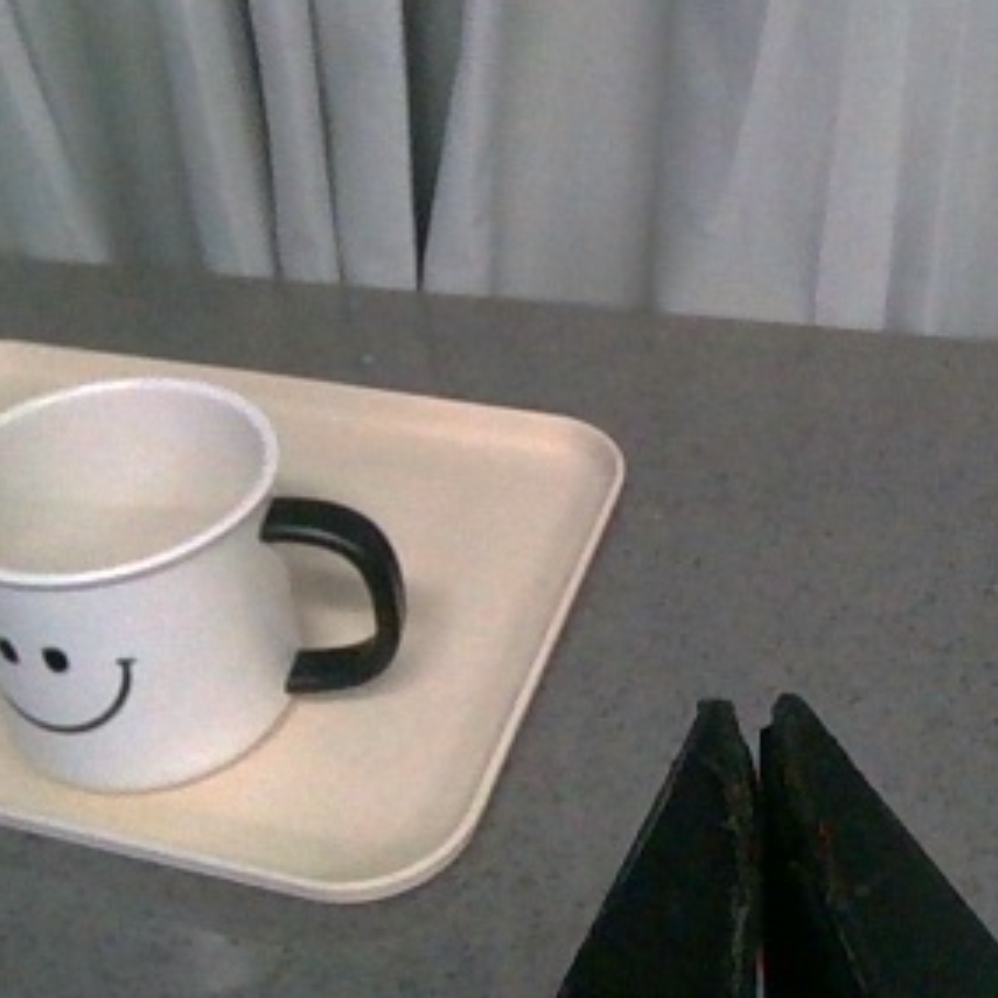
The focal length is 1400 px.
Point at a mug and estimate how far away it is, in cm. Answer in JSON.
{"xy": [124, 593], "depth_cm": 35.2}
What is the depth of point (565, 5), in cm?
58.3
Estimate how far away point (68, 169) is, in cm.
67.1
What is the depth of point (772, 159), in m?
0.58
